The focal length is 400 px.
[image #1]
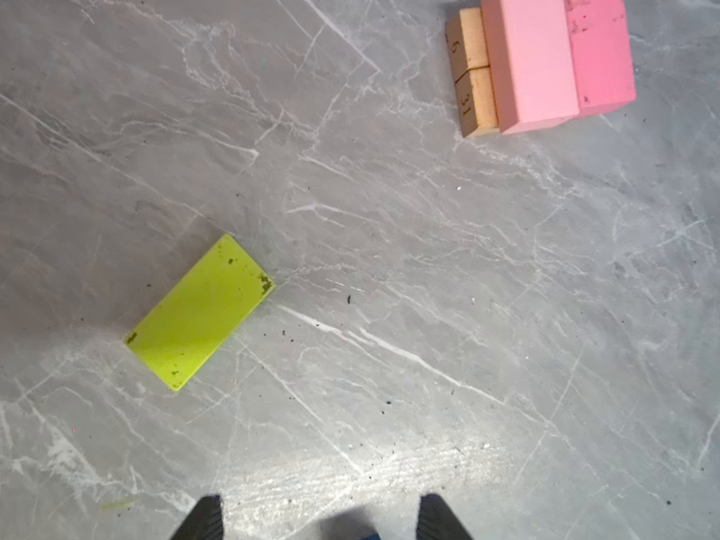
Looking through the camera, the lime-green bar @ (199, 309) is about 16.9 centimetres away.
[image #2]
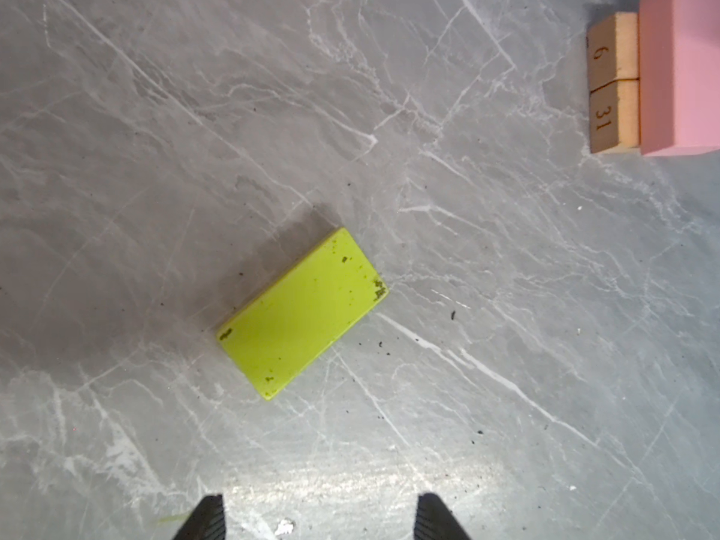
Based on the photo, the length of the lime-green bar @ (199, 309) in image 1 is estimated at 6.0 centimetres.
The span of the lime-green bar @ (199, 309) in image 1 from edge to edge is 3.0 centimetres.
